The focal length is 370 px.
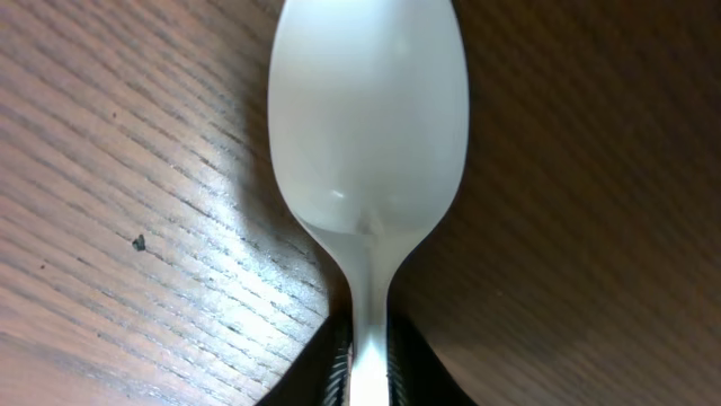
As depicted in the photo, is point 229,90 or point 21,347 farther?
point 21,347

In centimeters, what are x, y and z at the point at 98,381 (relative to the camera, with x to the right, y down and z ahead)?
(-7.6, 5.1, 10.4)

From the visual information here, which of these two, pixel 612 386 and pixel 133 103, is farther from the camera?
pixel 612 386

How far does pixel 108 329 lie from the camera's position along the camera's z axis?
0.313ft

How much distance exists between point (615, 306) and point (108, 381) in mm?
140

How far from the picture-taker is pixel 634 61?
67mm

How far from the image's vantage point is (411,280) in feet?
0.288

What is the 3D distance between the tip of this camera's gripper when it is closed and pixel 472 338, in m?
0.030

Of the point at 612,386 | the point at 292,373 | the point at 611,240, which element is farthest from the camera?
the point at 612,386

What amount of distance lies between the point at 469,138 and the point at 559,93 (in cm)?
1.8

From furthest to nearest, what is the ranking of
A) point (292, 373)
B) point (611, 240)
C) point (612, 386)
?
point (612, 386)
point (611, 240)
point (292, 373)

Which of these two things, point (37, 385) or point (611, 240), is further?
point (37, 385)

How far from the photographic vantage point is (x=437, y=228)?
0.082m

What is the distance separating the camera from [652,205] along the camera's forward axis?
0.260 ft

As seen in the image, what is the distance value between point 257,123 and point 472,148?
43 mm

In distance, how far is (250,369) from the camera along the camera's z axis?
0.333 ft

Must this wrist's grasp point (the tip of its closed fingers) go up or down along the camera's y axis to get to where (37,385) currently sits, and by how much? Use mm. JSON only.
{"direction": "down", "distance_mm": 19}

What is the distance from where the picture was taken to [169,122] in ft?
0.234

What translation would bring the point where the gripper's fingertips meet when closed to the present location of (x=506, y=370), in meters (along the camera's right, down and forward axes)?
(0.041, 0.013, 0.006)

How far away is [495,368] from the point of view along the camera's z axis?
101 mm

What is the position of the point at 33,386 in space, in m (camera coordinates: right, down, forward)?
(-0.095, 0.053, 0.105)

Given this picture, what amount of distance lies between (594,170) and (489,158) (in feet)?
0.074

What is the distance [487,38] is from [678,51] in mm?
35

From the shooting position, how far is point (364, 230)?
0.254ft

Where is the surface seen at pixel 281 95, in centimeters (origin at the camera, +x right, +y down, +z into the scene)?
(-1.5, -2.0, 6.7)

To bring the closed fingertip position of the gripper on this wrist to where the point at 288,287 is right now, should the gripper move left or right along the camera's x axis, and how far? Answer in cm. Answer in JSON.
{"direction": "left", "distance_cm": 1.7}

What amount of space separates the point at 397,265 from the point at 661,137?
0.196 ft
